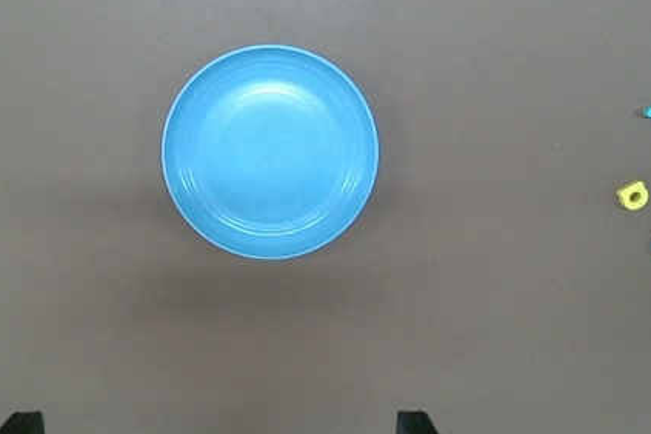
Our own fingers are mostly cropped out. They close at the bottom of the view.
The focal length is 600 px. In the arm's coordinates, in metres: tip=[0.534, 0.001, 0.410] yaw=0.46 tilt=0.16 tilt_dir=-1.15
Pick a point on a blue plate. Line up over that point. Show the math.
Blue plate: at (271, 139)
Where the gripper would land: (251, 156)
Error right in the image ≈ 0.019 m
Error up in the image ≈ 0.016 m
Image right, in the arm's axes = (cos(yaw), sin(yaw)) = (cos(0.46), sin(0.46)) = (0.896, 0.444)
Image up, in the arm's axes = (-sin(yaw), cos(yaw)) = (-0.444, 0.896)
Move = error right * image right + error up * image up = 0.019 * (0.896, 0.444) + 0.016 * (-0.444, 0.896) = (0.010, 0.023) m
New position = tip + move = (0.534, 0.001) + (0.010, 0.023) = (0.544, 0.024) m
Length of the move = sqrt(0.010^2 + 0.023^2) = 0.025 m
Lined up already (within 0.02 m)? 0.025 >= 0.02, so no
